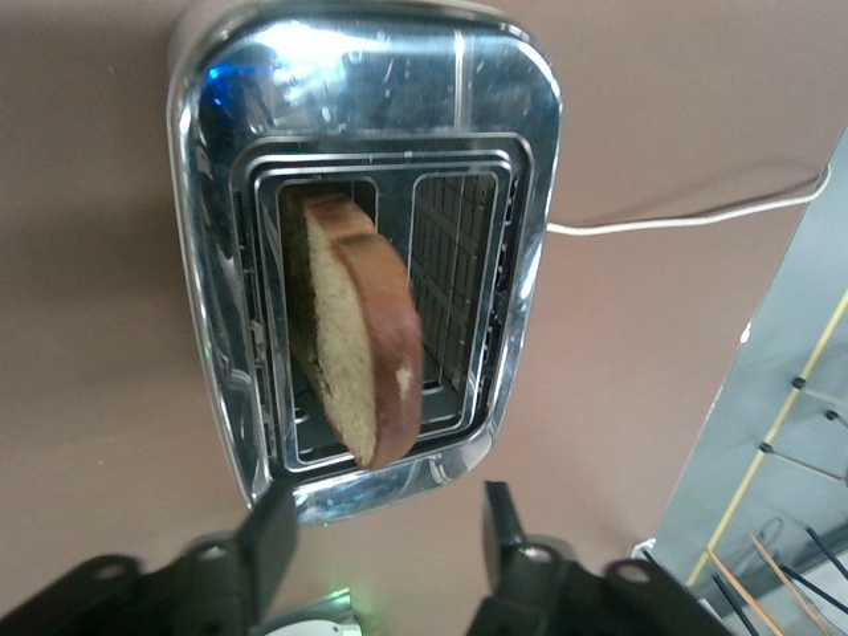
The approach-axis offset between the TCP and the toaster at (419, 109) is 3.3 centimetres.
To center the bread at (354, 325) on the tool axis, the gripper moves 1.5 centimetres to the left and 5.5 centimetres up.
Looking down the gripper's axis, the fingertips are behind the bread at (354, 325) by 2.9 centimetres.
